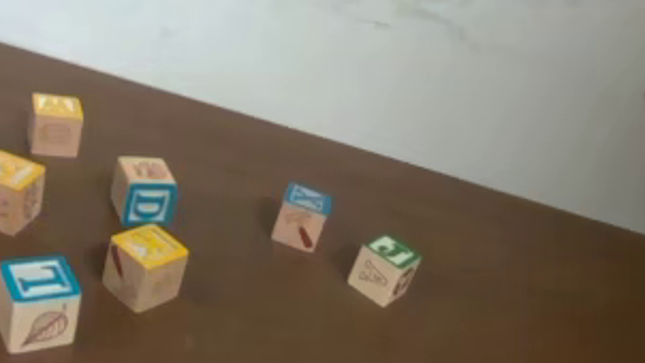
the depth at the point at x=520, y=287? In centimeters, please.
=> approx. 51.8 cm
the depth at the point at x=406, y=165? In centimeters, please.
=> approx. 65.1 cm
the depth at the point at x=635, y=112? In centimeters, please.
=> approx. 64.4 cm
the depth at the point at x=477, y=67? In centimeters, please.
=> approx. 61.7 cm
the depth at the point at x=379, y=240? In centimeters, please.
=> approx. 44.5 cm
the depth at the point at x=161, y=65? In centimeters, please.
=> approx. 60.6 cm
